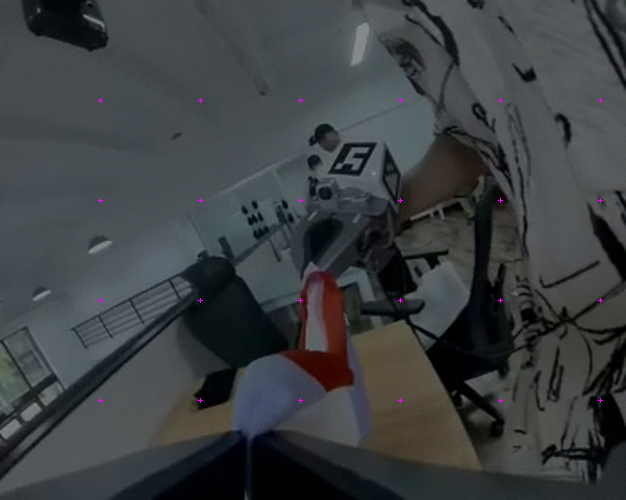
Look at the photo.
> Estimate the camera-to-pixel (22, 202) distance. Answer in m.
2.97 metres or so.
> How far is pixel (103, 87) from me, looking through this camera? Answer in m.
Estimated at 2.54 metres.
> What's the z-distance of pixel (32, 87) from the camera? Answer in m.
Pixel (32, 87) sits about 1.75 metres away.
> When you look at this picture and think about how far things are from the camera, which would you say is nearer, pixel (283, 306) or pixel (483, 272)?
Pixel (483, 272) is closer to the camera.
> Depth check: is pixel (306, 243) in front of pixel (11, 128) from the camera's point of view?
yes
